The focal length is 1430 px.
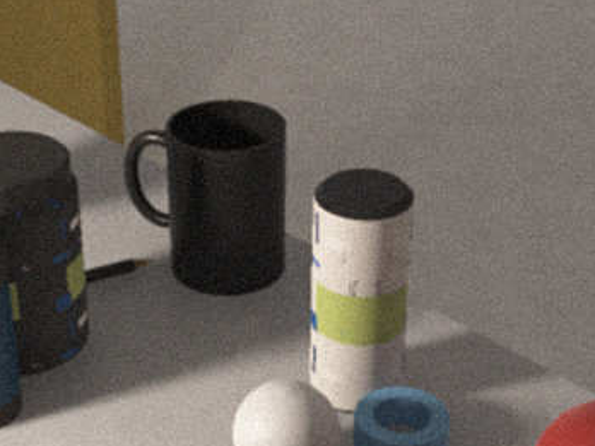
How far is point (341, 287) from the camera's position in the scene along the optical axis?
0.77 meters

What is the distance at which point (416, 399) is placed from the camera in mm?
800

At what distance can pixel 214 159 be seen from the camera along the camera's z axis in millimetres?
873

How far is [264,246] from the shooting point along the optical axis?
0.91 metres

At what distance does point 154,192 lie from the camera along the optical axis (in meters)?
1.04

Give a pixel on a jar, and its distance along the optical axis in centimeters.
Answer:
[33,238], 79.4 centimeters

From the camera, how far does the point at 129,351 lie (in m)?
0.87

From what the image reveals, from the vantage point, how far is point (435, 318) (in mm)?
903

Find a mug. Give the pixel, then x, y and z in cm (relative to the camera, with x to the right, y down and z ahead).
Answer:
[219, 193], at (-4.8, -1.8, 88.5)
